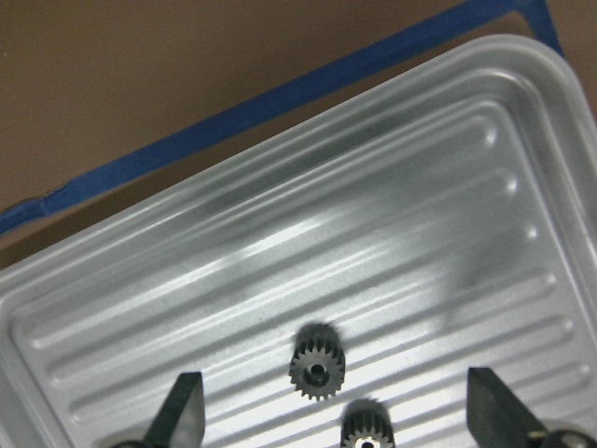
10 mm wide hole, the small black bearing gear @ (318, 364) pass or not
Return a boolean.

False

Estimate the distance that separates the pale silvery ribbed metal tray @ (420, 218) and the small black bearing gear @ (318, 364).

About 68 mm

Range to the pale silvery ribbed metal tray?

About 163 mm

